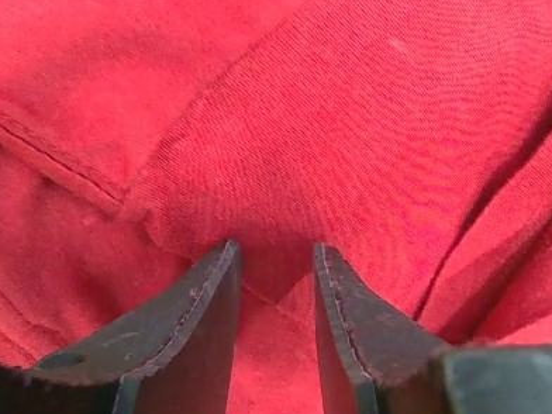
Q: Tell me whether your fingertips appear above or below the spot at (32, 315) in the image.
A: In the image, the fingertips are above the spot at (32, 315).
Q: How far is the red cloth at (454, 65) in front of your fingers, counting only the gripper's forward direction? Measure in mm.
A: Approx. 40mm.
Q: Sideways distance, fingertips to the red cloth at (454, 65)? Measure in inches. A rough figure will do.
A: That's 2in right.
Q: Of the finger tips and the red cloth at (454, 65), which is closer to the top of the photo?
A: The red cloth at (454, 65) is closer to the top edge than the finger tips.
